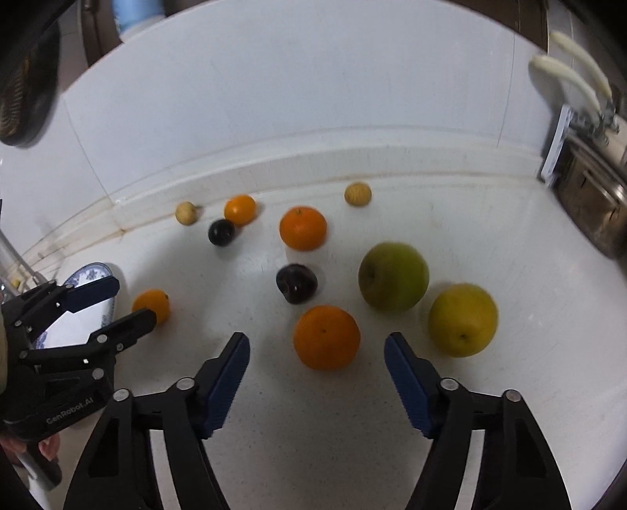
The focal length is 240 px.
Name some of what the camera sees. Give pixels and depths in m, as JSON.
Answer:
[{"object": "green apple", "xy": [393, 277], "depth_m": 0.141}, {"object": "dark plum", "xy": [297, 283], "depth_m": 0.167}]

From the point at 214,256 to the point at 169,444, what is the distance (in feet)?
0.651

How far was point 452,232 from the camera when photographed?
0.216 meters

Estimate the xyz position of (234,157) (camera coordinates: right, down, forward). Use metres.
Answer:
(-0.095, -0.130, 0.247)

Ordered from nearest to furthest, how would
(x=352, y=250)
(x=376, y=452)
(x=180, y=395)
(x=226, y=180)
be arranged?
1. (x=180, y=395)
2. (x=376, y=452)
3. (x=352, y=250)
4. (x=226, y=180)

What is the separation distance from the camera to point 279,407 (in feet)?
0.447

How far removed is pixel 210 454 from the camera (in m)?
0.114

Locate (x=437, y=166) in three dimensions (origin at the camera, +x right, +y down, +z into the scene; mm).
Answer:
(160, -136, 272)

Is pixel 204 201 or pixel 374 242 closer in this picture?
pixel 374 242

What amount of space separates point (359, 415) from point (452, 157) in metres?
0.314

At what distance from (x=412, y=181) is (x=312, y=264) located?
0.176 m

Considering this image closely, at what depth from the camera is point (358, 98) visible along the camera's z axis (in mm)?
212

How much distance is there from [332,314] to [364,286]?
34 millimetres

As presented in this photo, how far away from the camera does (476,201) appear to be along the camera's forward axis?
244mm

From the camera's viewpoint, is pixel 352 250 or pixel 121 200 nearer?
pixel 352 250

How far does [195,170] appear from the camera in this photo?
24.9 cm

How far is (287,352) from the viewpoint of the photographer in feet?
0.525

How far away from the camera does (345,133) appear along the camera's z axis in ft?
0.805
